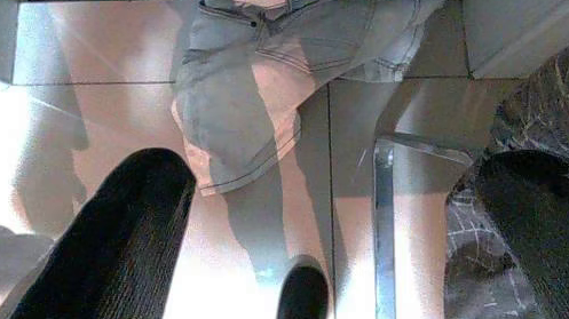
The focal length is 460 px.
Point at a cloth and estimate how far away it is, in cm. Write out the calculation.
Pixel: (276, 32)
Opposite edges: (175, 87), (418, 47)
Size in the image = √((418 - 175)² + (87 - 47)²) = 246 px
True size ≈ 33.3 cm
Distance from the camera = focal length · true size / size in the image = 460 · 33.3 / 246 = 62.3 cm
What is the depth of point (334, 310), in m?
0.638
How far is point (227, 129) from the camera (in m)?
0.601
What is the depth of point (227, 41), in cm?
63.3
